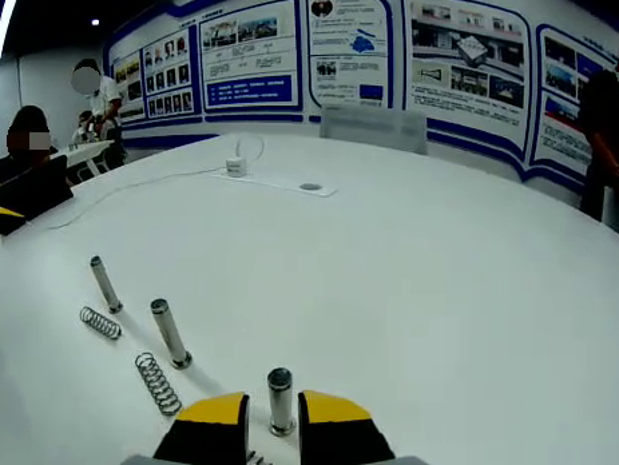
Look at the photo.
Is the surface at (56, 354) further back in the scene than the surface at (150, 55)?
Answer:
No.
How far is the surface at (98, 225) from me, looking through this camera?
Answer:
Approx. 37.8 centimetres.
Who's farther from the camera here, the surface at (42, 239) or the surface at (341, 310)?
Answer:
The surface at (42, 239).
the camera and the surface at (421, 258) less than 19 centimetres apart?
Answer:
No.
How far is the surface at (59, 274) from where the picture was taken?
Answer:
Approx. 25.3 centimetres.
